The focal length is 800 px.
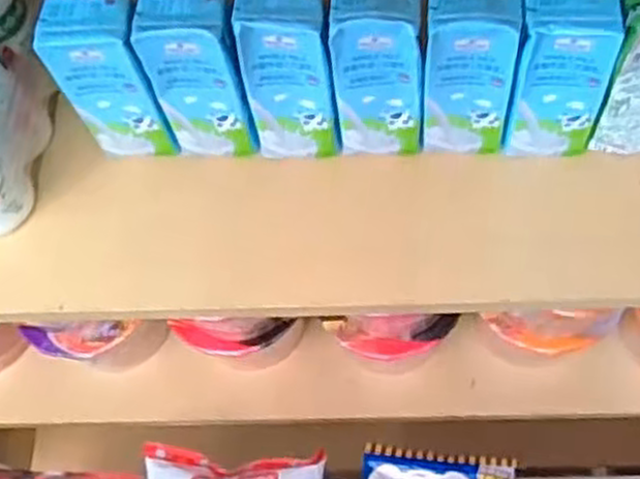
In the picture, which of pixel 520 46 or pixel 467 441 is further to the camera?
pixel 467 441

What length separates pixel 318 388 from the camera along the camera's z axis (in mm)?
777

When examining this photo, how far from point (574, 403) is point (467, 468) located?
14.9 centimetres

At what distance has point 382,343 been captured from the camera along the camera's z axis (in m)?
0.679

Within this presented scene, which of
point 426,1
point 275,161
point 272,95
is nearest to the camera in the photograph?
point 426,1

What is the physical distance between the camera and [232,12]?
1.398 ft

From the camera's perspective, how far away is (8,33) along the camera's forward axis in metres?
0.491

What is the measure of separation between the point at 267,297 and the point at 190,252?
6.1 cm

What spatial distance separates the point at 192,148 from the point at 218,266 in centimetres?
7.9

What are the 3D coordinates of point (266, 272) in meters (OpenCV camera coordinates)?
(-0.035, 0.021, 0.520)

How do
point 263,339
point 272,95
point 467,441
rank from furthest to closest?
point 467,441 → point 263,339 → point 272,95

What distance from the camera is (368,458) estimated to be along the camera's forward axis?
0.709m

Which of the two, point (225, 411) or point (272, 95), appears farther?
point (225, 411)

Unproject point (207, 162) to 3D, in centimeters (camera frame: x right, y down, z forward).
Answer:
(-7.4, -5.1, 53.1)

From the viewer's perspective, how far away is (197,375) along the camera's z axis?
0.795m

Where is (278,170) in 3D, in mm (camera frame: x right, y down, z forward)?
(-27, -45, 521)

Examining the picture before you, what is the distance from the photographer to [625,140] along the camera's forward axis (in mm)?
485

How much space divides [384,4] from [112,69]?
0.157 meters

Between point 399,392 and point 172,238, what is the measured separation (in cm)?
32.3

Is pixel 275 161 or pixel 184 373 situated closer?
pixel 275 161

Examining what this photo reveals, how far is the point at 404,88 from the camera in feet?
1.508

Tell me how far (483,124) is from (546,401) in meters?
0.397

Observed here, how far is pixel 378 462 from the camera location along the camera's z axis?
70.8 cm
